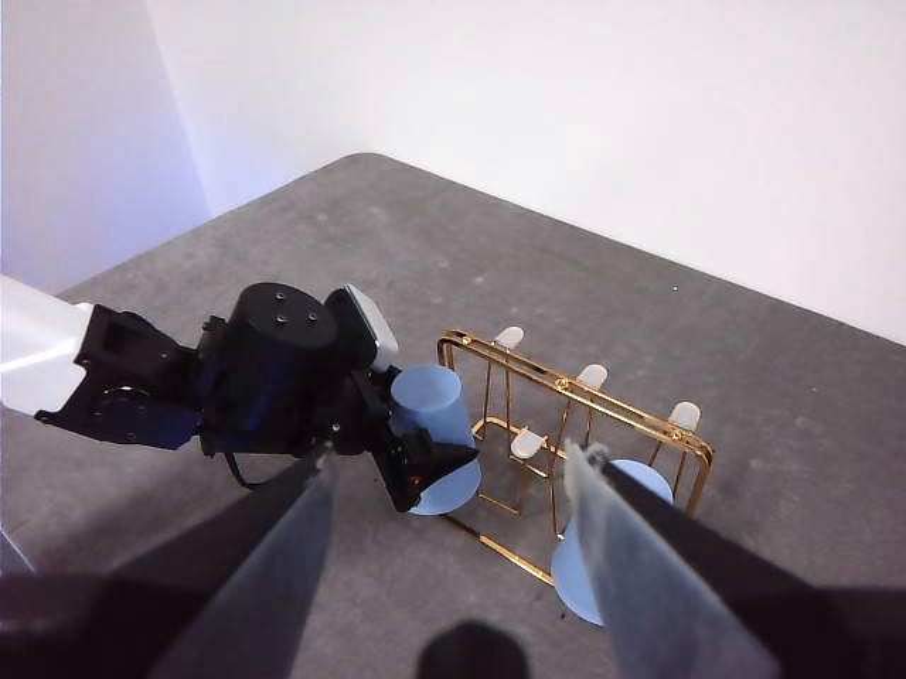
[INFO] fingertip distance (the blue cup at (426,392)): 302 millimetres.
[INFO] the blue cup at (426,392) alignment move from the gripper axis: Left by 25 millimetres, down by 120 millimetres.
